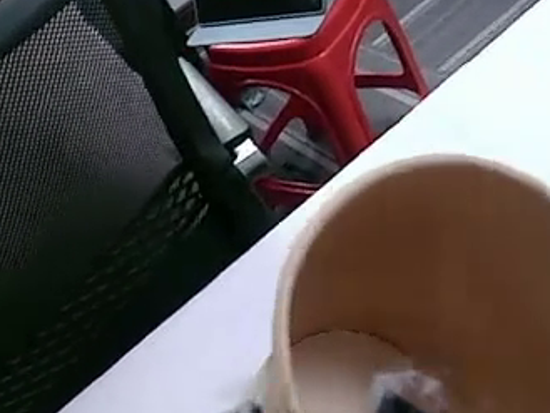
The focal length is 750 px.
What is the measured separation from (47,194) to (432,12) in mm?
1689

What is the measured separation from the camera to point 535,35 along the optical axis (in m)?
0.56

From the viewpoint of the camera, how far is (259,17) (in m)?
1.43

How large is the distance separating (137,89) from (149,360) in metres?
0.25

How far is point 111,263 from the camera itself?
0.75 metres

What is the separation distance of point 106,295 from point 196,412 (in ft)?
1.13

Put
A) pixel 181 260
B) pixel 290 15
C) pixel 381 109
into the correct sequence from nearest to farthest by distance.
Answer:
pixel 181 260 → pixel 290 15 → pixel 381 109

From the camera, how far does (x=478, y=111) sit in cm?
52.4

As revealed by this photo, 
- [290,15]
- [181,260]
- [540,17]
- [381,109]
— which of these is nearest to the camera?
[540,17]

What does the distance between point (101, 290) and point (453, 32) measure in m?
1.52

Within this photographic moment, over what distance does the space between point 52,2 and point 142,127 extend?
18.0cm

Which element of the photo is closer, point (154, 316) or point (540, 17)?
point (540, 17)

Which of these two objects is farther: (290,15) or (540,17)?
(290,15)

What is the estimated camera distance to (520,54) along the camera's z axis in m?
0.55

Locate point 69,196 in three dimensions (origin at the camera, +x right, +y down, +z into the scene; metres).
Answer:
(-0.176, -0.008, 0.658)

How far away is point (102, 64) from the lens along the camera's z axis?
0.59 meters

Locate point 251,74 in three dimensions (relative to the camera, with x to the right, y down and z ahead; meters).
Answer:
(-0.042, -0.241, 1.417)

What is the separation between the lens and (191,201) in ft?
2.58

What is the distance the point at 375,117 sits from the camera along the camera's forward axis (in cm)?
179.2

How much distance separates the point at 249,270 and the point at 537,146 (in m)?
0.20

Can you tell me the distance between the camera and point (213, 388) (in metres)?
0.45

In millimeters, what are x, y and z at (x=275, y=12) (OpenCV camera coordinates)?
(1, -351, 1418)
